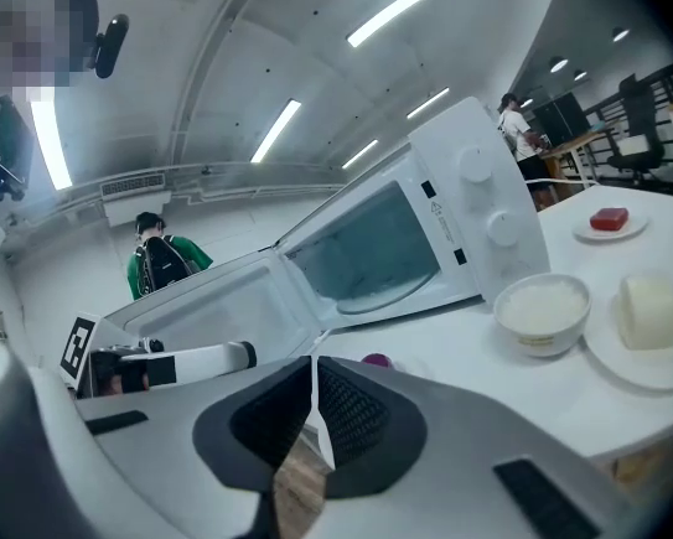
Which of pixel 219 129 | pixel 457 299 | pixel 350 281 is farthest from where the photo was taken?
pixel 219 129

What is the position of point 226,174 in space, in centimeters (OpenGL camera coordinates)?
(-206.5, 183.7, -295.0)

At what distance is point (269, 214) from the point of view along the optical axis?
150.46 inches

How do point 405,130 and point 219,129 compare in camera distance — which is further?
point 405,130

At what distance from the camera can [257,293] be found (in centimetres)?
34.6

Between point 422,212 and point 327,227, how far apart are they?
0.167 metres

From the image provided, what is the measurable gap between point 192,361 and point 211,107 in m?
3.498

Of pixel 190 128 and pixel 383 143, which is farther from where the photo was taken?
pixel 383 143

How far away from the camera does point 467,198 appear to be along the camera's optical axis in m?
0.192

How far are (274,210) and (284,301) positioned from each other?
4040mm

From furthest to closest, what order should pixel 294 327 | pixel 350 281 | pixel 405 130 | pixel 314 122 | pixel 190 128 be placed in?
pixel 405 130 → pixel 314 122 → pixel 190 128 → pixel 350 281 → pixel 294 327

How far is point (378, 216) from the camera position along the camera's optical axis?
20.81 inches

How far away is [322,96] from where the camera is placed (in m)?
2.953

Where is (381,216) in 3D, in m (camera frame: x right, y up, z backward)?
(0.130, 0.152, -0.526)

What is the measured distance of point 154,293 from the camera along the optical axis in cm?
20.1

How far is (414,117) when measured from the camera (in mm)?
4448

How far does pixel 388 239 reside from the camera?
543 millimetres

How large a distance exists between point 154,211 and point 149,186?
18.17 inches

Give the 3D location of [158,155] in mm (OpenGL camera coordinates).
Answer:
(-2572, 1702, -1747)

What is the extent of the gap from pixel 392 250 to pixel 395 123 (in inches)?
247.18

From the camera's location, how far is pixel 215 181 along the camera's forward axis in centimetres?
275.0

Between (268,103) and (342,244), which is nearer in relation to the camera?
(342,244)

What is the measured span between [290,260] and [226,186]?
3487mm
